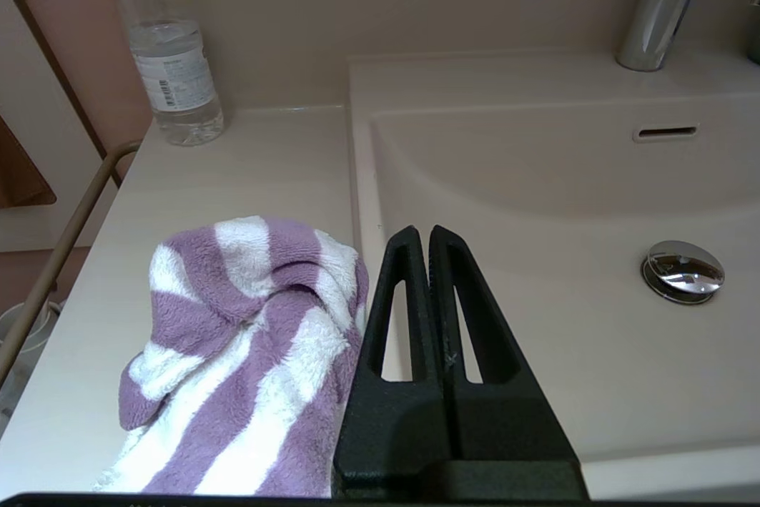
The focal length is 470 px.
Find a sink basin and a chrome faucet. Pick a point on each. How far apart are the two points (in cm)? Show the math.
Sink basin: at (578, 159), depth: about 47.3 cm
Chrome faucet: at (654, 23), depth: about 44.8 cm
Difference across the image: about 14.3 cm
Depth difference = 47.3 - 44.8 = 2.5 cm
Distance = sqrt(difference across the image^2 + depth difference^2) = sqrt(14.3^2 + 2.5^2) = 14.5 cm
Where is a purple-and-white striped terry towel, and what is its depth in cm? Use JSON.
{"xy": [234, 388], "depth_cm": 22.6}
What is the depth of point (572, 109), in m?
0.446
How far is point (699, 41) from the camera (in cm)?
51.0
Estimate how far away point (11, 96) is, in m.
0.487
